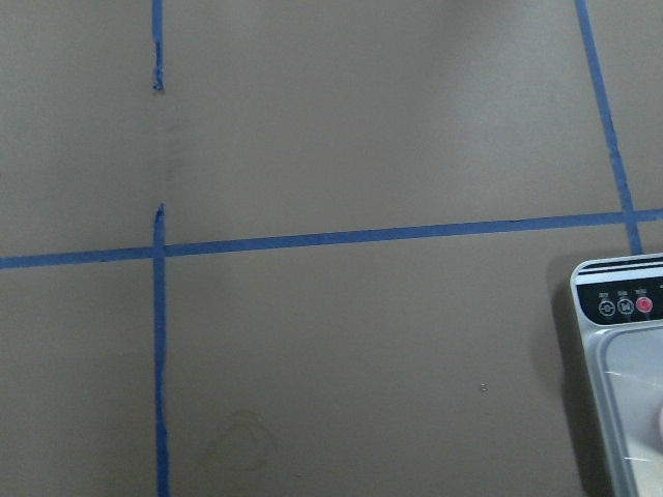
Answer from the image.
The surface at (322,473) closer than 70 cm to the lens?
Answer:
yes
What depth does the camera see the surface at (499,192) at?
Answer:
41.3 cm
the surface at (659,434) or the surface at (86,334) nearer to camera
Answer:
the surface at (659,434)
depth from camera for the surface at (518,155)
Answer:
41.9 cm
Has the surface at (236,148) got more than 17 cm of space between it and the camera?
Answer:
yes
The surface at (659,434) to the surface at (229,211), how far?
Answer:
36.9 cm
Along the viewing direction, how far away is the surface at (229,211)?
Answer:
41.6 cm
